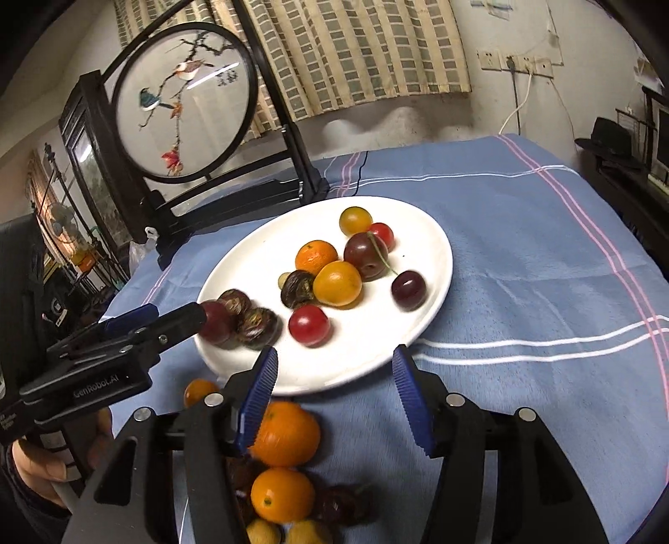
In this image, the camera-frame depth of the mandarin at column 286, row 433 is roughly 0.126 m.
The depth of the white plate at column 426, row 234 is 0.233 m.
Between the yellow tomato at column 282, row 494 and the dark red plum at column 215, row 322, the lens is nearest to the yellow tomato.
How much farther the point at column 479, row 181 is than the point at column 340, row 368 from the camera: 0.141 m.
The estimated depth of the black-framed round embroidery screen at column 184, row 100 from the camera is 0.281 m.
